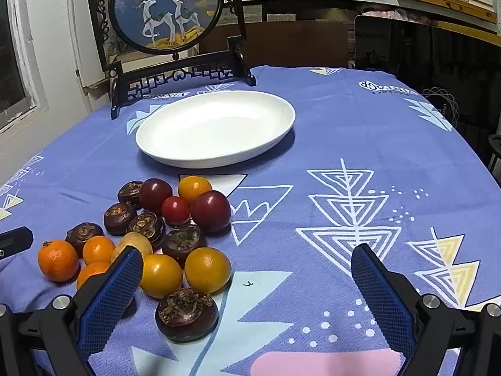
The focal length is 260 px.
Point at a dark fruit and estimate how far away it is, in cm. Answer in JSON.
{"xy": [187, 314], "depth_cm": 15.3}
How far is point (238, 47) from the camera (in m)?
0.675
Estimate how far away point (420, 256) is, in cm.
19.1
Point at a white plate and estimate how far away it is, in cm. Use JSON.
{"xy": [226, 127], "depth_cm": 43.5}
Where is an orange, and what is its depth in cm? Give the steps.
Location: (208, 268)
Endpoints: (185, 263), (230, 277)
Size in pixels = √((230 − 185)² + (277 − 263)²) = 47 px
Real size ≈ 3.6 cm
Depth = focal length × real size ÷ size in pixels = 260 × 3.6 ÷ 47 = 19.9 cm
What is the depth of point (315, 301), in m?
0.176
